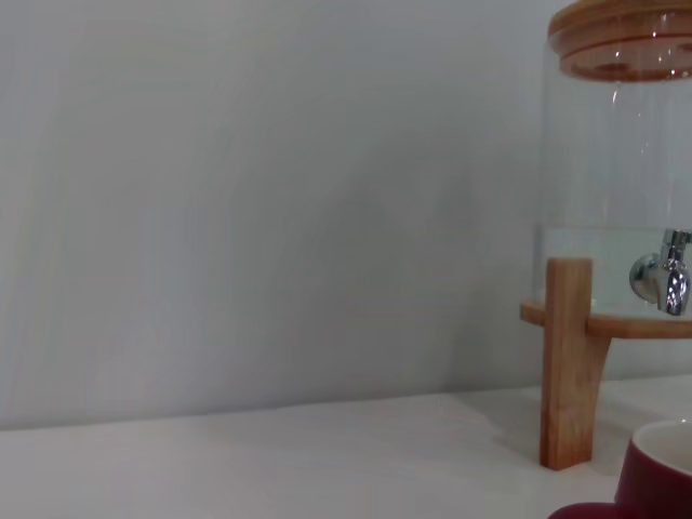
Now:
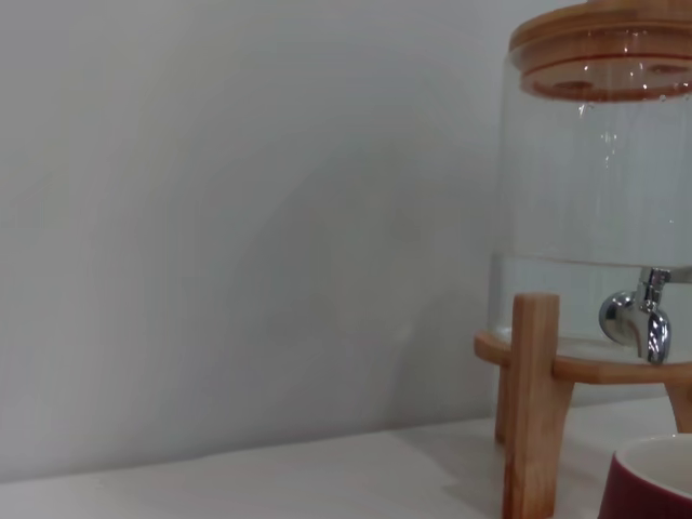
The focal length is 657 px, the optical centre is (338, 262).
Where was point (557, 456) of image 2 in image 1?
[592, 407]
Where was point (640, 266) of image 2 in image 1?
[665, 229]
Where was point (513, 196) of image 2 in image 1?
[553, 171]
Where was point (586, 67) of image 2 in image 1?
[618, 50]
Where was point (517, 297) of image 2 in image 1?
[549, 261]
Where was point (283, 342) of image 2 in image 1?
[346, 310]
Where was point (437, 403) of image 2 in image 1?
[491, 371]
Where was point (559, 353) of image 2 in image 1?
[593, 312]
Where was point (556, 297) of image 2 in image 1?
[588, 261]
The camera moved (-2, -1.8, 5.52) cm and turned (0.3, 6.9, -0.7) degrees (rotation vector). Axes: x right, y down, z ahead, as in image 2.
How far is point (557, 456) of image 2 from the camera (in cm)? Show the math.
Same point in image 1: (592, 407)
Lens distortion: small
Without the rotation = (592, 407) rotated by (-0.3, -6.9, 0.7) degrees = (503, 408)
Parallax in x = 503 − 557 = -54 px
Pixels from centre = 503 − 338 = 165 px
Depth = (focal length × move right − pixels from centre × move ahead) / parallax = (657 × (-2) − 165 × 5.52) / (-54) = (-1314 − 910.8) / (-54) = -2224.8 / (-54) = 41.2 cm
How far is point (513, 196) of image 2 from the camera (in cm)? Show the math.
Same point in image 1: (553, 171)
Lens distortion: small
Without the rotation = (553, 171) rotated by (-0.3, -6.9, 0.7) degrees = (469, 179)
Parallax in x = 469 − 513 = -44 px
Pixels from centre = 469 − 338 = 131 px
Depth = (focal length × move right − pixels from centre × move ahead) / parallax = (657 × (-2) − 131 × 5.52) / (-44) = (-1314 − 723.12) / (-44) = -2037.12 / (-44) = 46.3 cm
